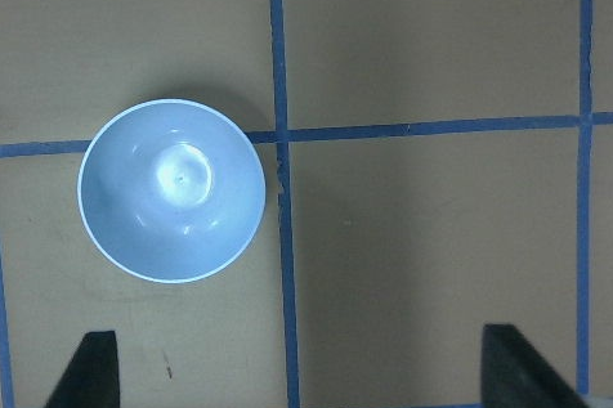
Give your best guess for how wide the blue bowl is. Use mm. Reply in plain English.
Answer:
About 138 mm, judging by the image.
